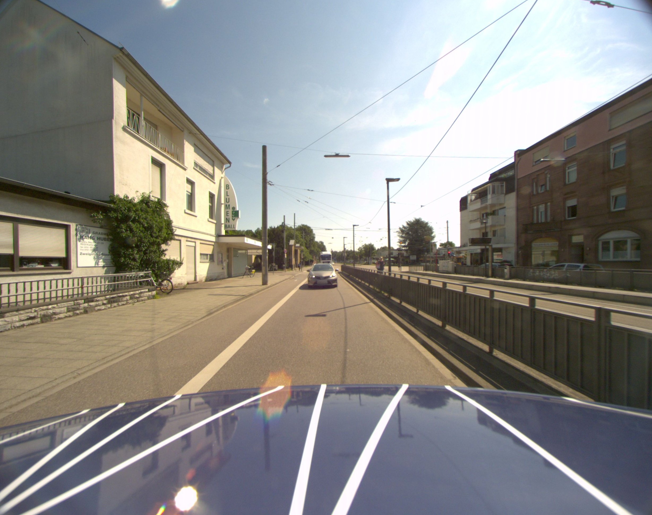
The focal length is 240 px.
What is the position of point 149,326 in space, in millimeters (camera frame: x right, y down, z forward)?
(-4581, 1785, 6169)

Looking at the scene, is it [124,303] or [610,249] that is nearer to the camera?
[124,303]

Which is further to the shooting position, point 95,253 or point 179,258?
point 179,258

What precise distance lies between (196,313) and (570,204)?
32.7 m

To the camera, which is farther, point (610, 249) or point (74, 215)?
point (610, 249)

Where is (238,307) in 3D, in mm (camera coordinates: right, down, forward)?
(-3310, 1911, 9029)

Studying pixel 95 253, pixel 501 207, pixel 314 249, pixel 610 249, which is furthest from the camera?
pixel 314 249

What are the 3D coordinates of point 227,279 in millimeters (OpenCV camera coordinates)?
(-8370, 1879, 20319)

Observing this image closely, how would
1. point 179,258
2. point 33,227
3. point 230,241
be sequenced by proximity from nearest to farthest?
point 33,227
point 179,258
point 230,241

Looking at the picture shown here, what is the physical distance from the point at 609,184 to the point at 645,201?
9.72ft

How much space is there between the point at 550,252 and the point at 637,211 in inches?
300

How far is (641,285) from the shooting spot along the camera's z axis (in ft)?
34.7

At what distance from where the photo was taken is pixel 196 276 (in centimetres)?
1585

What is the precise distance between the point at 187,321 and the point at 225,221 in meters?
14.8

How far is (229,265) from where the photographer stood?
70.9 feet

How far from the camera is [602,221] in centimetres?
2064

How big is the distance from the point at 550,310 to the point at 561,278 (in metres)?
7.90

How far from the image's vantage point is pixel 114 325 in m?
6.10

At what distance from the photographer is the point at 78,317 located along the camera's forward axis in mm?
6386

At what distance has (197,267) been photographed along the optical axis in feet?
52.6

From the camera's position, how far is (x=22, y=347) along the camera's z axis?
4536mm

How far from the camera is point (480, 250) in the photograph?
1349 inches

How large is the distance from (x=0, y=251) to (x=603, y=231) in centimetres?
3509
